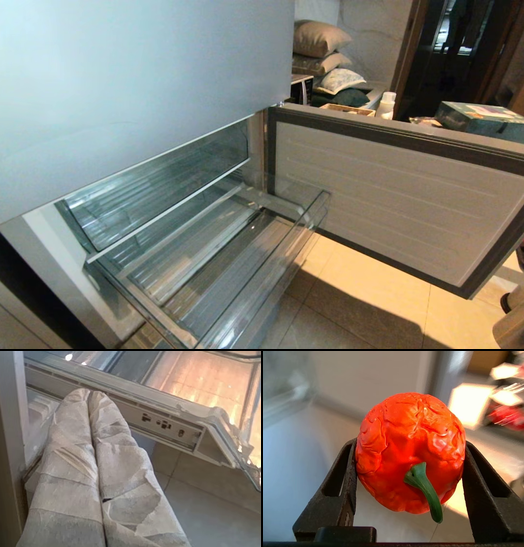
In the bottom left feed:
Query: How much distance separates the camera from the spot at 167,464, in m? Roughly is fine.
Result: 1.5 m
Query: What is the distance between the camera and the spot at 73,377, in m? Roughly is fine.
Result: 0.3 m
Query: Tell me how far into the scene the spot at 246,518 sits, measured from the camera. [m] Roughly is fine.
Result: 1.4 m
Query: Estimate how far from the lens the spot at 41,423 is. [m] Roughly is fine.
Result: 0.4 m
Query: In this picture, how far from the camera is the spot at 140,393, in m? Roughly is fine.
Result: 0.3 m
